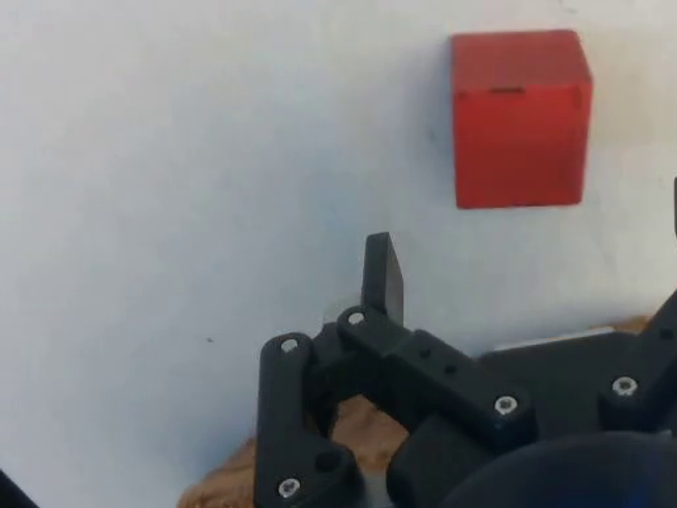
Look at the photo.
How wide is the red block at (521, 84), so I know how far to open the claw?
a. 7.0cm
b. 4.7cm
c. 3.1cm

b. 4.7cm

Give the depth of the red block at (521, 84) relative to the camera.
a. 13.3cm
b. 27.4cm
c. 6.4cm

b. 27.4cm

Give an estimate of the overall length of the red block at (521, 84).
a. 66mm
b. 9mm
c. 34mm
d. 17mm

a. 66mm

